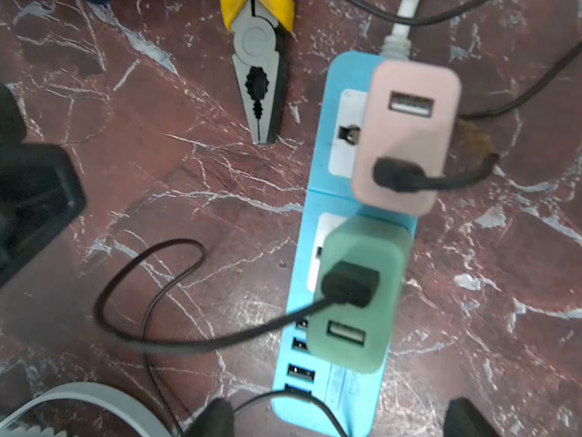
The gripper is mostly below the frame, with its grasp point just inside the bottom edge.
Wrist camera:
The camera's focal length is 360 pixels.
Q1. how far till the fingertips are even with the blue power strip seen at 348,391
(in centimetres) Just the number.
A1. 5.0

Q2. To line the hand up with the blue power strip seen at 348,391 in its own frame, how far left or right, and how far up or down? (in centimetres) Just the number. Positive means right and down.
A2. [0.3, 5.3]

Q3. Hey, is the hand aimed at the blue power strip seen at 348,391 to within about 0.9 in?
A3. no

